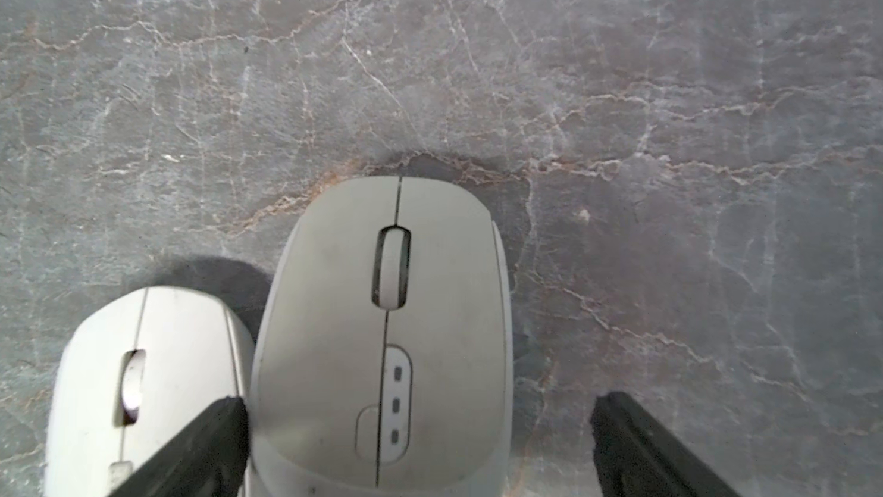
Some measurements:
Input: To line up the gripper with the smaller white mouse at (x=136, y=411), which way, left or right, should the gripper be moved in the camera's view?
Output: Left.
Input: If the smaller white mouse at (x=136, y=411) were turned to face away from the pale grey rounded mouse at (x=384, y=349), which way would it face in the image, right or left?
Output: Left.
